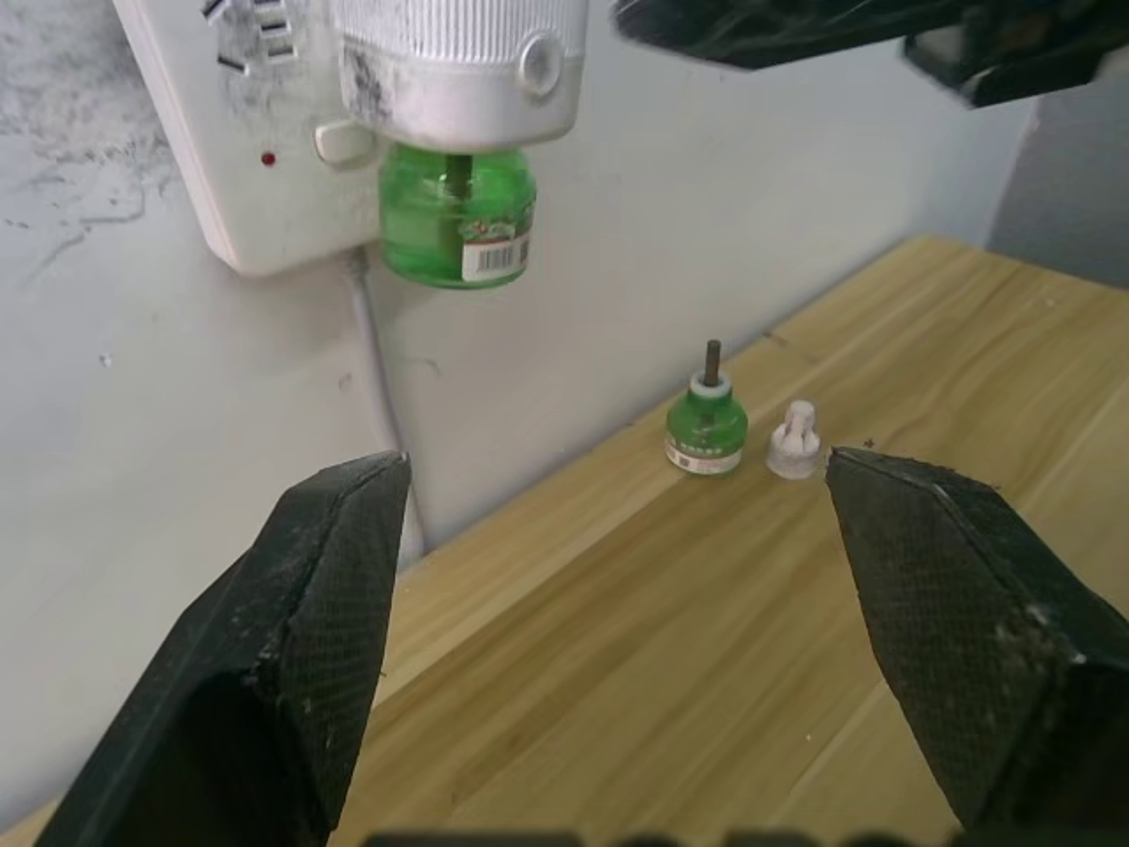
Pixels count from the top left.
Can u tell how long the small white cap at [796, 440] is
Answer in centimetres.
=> Approximately 4.2 cm
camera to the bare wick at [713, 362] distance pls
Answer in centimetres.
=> Approximately 35.9 cm
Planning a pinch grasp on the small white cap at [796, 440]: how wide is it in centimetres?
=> Approximately 2.6 cm
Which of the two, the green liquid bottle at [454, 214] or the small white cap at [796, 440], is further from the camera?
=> The small white cap
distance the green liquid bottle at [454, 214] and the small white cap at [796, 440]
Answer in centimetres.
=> Approximately 25.2 cm
